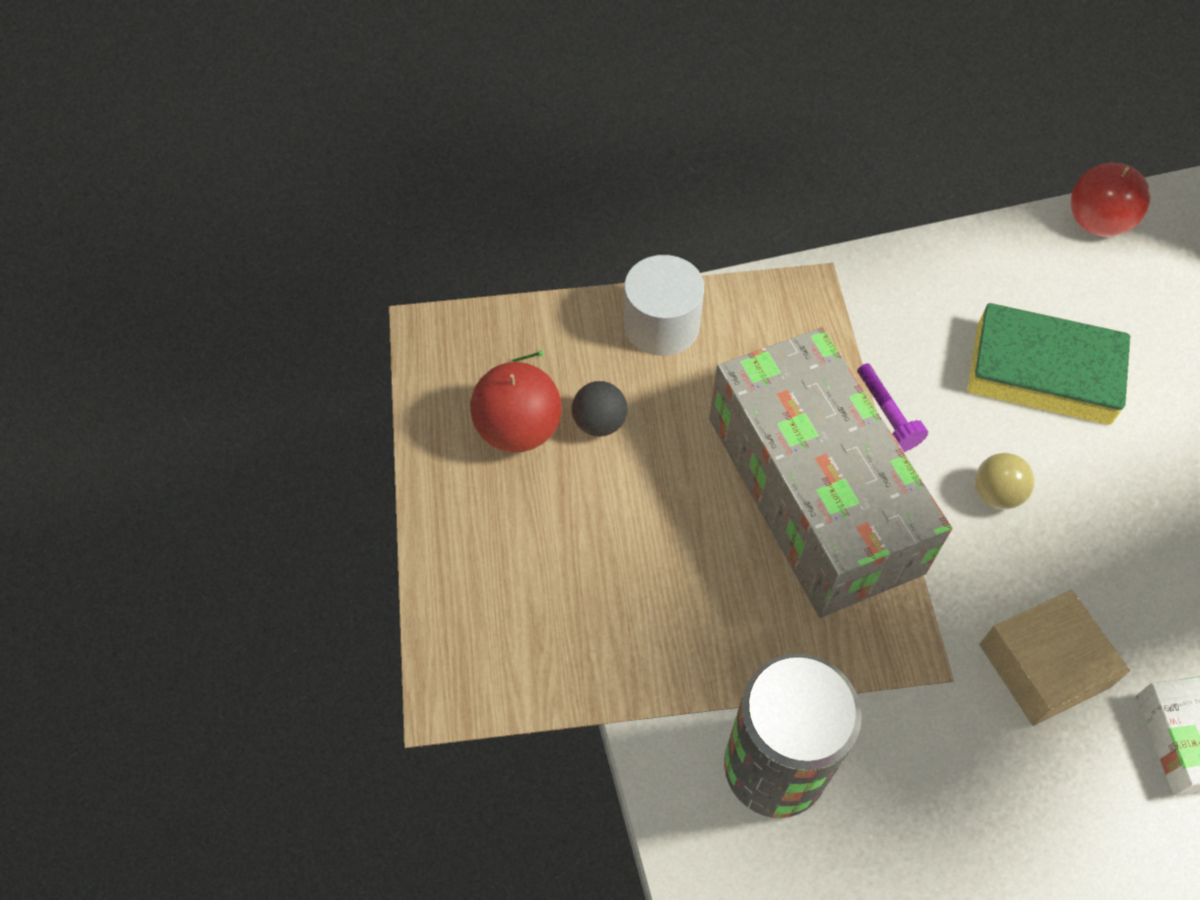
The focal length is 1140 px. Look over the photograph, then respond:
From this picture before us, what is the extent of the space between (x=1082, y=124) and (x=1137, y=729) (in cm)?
187.8

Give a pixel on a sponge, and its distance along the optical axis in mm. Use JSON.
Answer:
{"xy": [1050, 363], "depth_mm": 861}

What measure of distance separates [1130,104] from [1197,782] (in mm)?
2002

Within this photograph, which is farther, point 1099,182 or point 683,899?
point 1099,182

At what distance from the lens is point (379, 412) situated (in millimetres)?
1968

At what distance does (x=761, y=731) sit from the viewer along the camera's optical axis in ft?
2.048

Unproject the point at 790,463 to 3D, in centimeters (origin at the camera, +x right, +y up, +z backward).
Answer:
(12.7, -0.9, -76.3)

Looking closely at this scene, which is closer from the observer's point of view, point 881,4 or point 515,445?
point 515,445

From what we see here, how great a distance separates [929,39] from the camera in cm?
243.8

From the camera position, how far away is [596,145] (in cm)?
228.5

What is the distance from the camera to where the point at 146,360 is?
79.75 inches

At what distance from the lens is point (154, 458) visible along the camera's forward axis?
1924mm

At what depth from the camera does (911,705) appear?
75.6 cm

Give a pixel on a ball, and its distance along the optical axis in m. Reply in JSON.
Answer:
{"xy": [599, 408], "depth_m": 0.828}

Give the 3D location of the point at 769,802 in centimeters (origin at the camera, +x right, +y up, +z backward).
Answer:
(10.2, -21.2, -68.7)

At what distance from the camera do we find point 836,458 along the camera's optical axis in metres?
0.765

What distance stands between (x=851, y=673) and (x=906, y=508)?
0.386 feet

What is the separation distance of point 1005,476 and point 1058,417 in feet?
0.345

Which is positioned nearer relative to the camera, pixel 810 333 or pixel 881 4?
pixel 810 333
